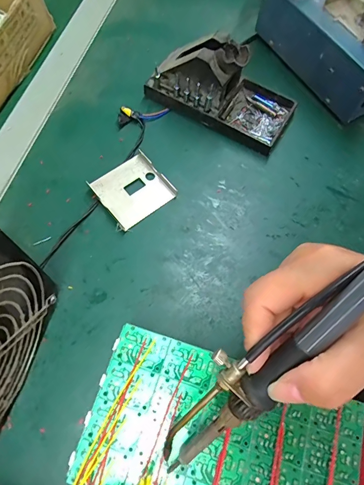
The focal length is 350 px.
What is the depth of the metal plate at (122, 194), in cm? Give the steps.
Endpoints: (107, 210), (161, 173)
Physical span ≈ 6.8 cm
Apparent span = √((161 - 107)² + (210 - 173)²) = 65 px
Depth = focal length · physical span / apparent span = 350 · 6.8 / 65 = 36.6 cm
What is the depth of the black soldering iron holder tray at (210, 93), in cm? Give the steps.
Endpoints: (165, 58), (290, 120)
Physical span ≈ 15.4 cm
Apparent span = √((290 - 165)² + (120 - 58)²) = 140 px
Depth = focal length · physical span / apparent span = 350 · 15.4 / 140 = 38.5 cm
